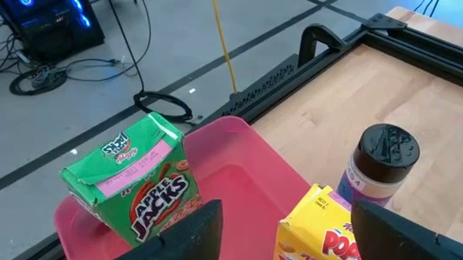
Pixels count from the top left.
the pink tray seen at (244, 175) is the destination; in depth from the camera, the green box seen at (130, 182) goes farther
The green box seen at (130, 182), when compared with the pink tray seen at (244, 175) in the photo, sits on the left.
